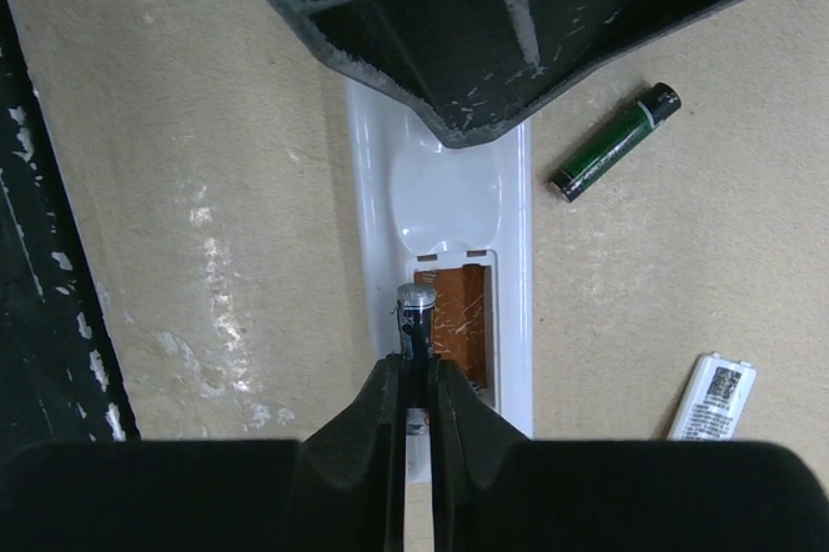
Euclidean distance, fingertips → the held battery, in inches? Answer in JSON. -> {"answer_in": 0.6}
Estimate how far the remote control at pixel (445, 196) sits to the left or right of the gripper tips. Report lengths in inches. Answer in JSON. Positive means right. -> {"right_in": 0.3}
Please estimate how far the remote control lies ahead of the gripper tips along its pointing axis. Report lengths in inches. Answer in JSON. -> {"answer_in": 1.0}
